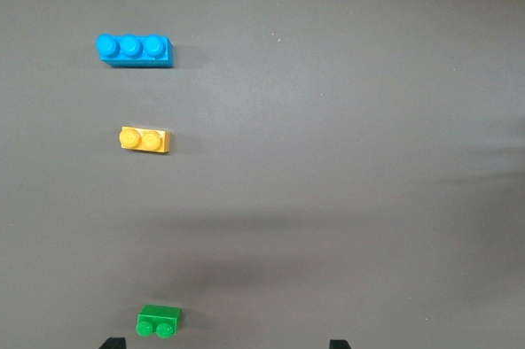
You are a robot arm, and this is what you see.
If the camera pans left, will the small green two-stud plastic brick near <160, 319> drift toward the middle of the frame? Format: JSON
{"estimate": "yes"}

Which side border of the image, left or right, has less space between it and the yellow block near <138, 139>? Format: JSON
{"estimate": "left"}

